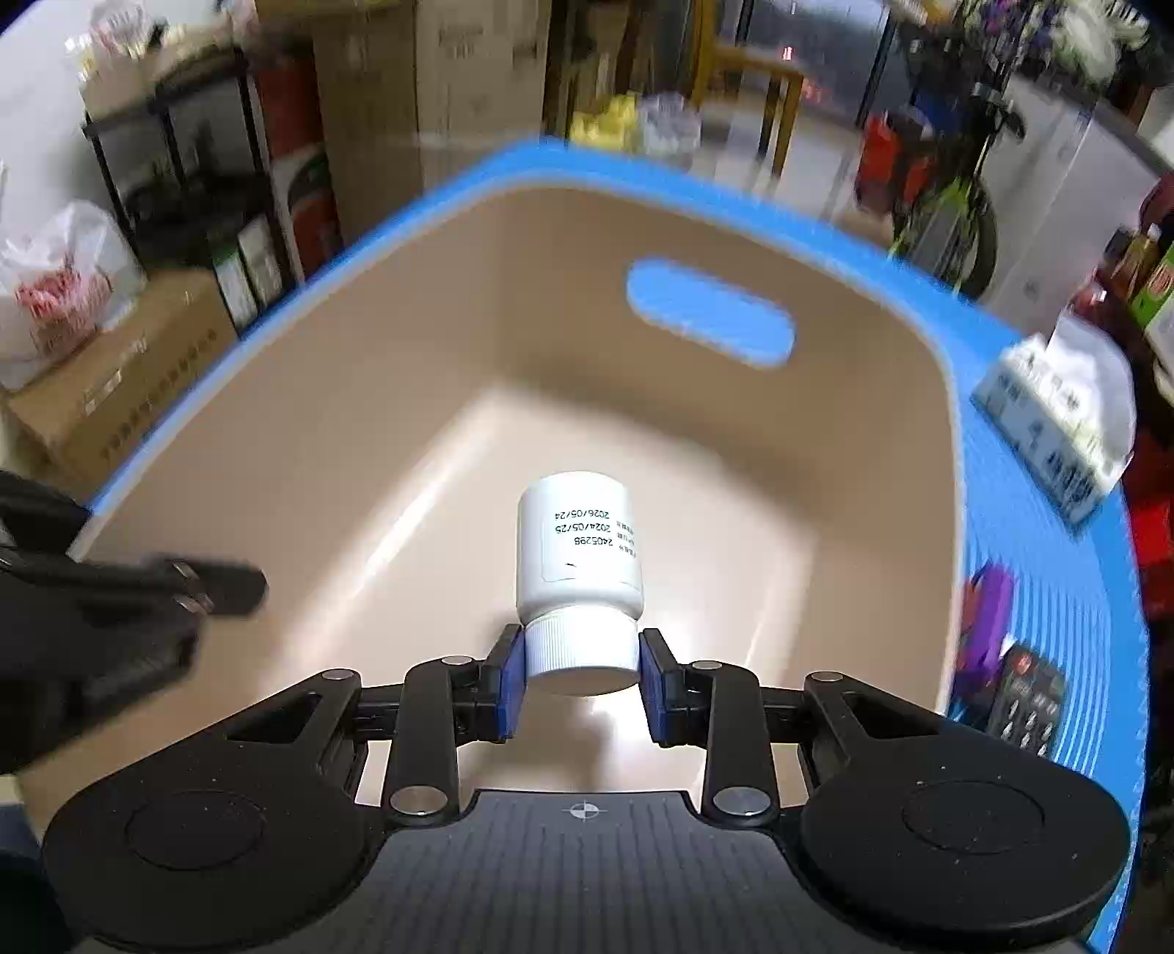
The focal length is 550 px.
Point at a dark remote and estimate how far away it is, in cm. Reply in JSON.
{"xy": [1029, 693], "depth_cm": 18.6}
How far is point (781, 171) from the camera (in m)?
1.58
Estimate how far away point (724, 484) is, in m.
0.27
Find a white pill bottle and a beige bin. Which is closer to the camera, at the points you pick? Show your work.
White pill bottle: pixel (580, 591), depth ≈ 13.1 cm
Beige bin: pixel (365, 452), depth ≈ 21.4 cm
Depths: 13.1 < 21.4
Closer: white pill bottle
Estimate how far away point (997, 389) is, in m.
0.32
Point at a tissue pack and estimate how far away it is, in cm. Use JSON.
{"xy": [1041, 412], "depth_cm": 28.9}
